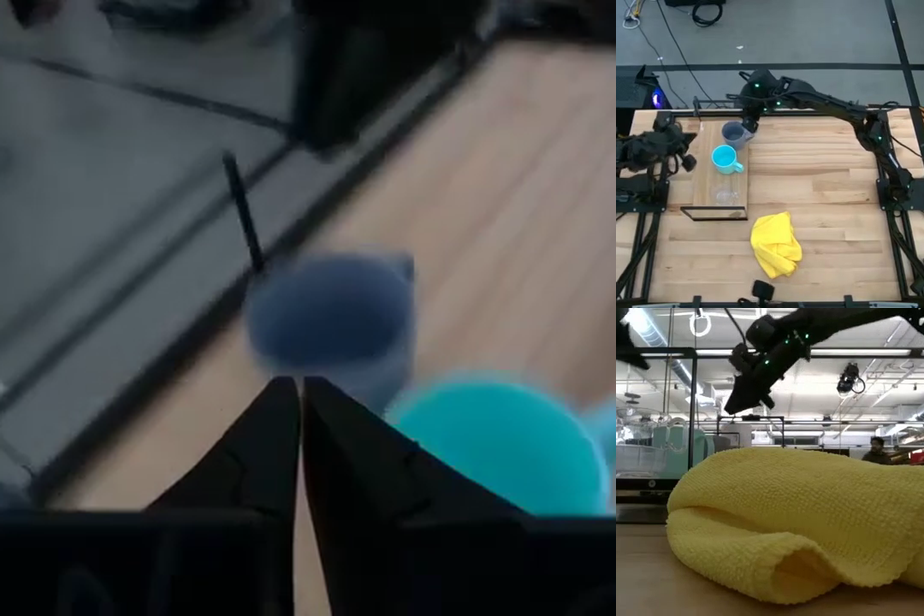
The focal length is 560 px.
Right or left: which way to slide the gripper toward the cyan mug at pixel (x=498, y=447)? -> right
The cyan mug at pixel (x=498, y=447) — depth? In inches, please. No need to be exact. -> 10 in
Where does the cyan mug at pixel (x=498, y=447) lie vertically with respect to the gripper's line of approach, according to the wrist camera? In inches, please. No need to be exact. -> 4 in down
